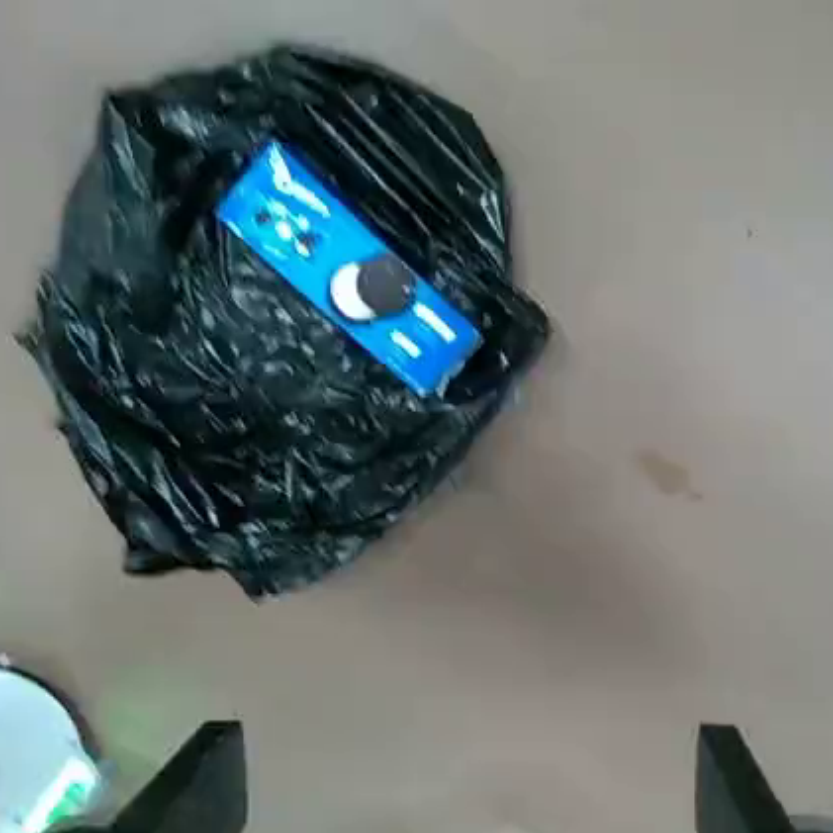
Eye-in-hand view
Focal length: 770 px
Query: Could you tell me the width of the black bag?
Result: 0.342 m
